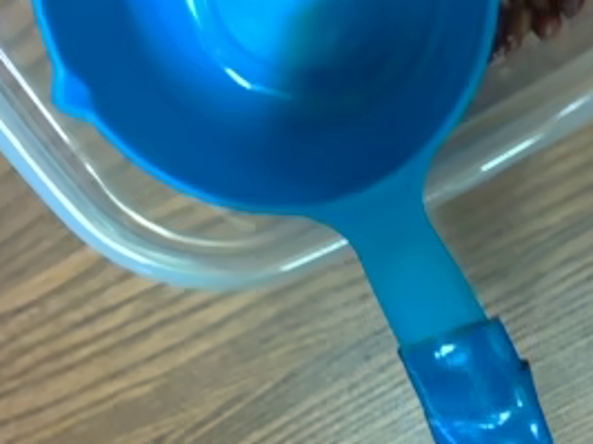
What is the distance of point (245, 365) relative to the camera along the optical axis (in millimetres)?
255

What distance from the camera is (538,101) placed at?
14.7 centimetres

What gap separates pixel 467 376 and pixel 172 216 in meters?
0.105

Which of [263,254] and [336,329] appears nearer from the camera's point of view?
[263,254]

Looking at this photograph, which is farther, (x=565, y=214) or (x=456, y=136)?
(x=565, y=214)

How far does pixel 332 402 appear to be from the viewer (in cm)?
25.7

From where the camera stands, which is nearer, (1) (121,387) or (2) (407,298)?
(2) (407,298)

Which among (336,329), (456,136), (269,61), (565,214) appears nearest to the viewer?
(456,136)

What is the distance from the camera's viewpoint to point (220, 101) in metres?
0.177

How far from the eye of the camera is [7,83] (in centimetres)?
15.8

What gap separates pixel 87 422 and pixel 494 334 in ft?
0.558

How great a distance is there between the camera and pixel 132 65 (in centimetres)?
16.6

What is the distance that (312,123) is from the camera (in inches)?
6.70

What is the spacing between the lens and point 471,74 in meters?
0.134

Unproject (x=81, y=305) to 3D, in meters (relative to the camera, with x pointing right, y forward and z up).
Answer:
(-0.071, 0.253, -0.029)

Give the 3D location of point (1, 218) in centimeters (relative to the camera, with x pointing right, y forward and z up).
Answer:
(-9.3, 24.6, 0.1)

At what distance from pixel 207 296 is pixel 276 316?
24 mm

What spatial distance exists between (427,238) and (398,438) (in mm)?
135

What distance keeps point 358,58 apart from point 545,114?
4.7cm

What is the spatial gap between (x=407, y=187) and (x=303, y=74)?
0.160 ft

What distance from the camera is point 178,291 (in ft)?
0.812

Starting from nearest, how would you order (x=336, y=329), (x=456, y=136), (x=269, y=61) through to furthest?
(x=456, y=136) → (x=269, y=61) → (x=336, y=329)

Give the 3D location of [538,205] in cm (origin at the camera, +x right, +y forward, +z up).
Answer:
(7.9, 22.6, 0.6)
